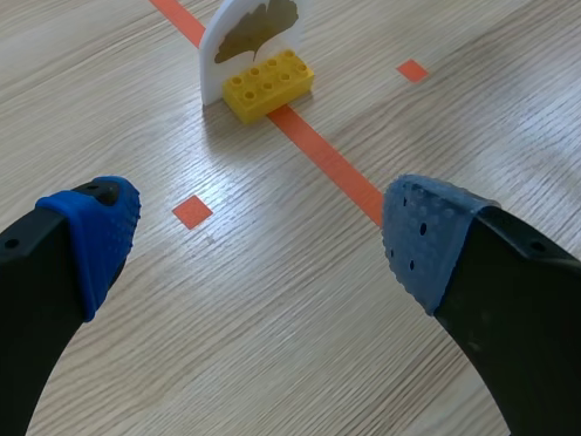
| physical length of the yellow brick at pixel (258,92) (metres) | 0.064 |
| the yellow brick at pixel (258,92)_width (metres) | 0.035 |
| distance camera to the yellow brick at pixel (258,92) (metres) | 0.330 |
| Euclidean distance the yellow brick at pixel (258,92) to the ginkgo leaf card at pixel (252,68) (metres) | 0.020 |
